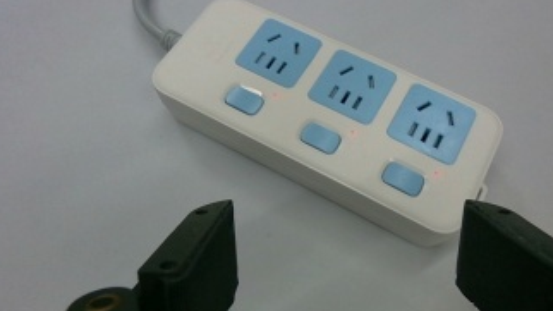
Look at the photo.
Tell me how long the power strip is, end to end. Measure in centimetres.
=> approx. 16.3 cm
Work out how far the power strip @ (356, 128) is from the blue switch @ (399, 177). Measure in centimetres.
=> approx. 3.1 cm
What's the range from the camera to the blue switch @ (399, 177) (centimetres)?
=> approx. 16.5 cm
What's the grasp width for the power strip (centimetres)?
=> approx. 7.2 cm
